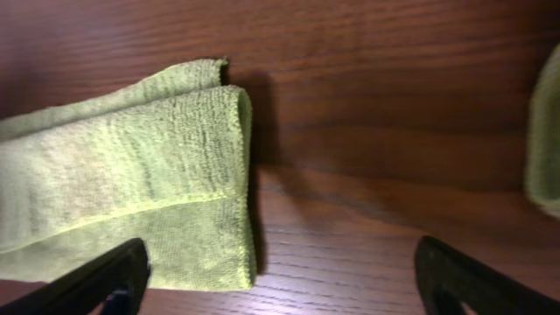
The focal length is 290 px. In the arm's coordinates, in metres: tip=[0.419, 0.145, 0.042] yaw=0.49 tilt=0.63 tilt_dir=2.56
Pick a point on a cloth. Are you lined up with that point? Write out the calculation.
Cloth: at (543, 162)
Where the gripper would land if lowered vertically: (311, 236)
Error right in the image ≈ 0.094 m
Error up in the image ≈ 0.035 m
Image right, in the arm's axes = (cos(yaw), sin(yaw)) = (cos(0.49), sin(0.49)) = (0.882, 0.471)
Image up, in the arm's axes = (-sin(yaw), cos(yaw)) = (-0.471, 0.882)
Move = error right × image right + error up × image up = 0.094 × (0.882, 0.471) + 0.035 × (-0.471, 0.882) = (0.066, 0.075) m
Goal = tip + move = (0.419, 0.145) + (0.066, 0.075) = (0.485, 0.220) m
Length of the move = √(0.066² + 0.075²) = 0.100 m
Lined up (within 0.02 m)? 0.100 ≥ 0.02, so no
